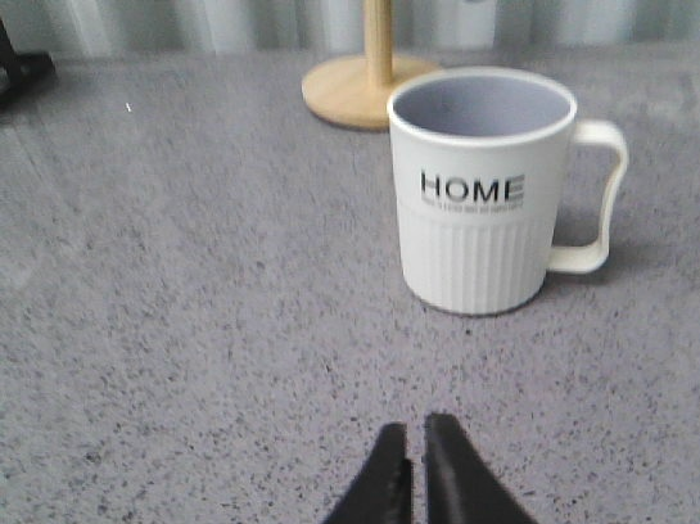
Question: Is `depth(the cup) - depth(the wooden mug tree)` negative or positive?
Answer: negative

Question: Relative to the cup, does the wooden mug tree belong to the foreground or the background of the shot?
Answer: the background

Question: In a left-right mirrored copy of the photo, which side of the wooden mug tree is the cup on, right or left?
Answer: left

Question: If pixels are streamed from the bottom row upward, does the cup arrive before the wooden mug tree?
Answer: yes

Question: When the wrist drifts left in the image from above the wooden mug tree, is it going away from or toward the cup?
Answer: away from

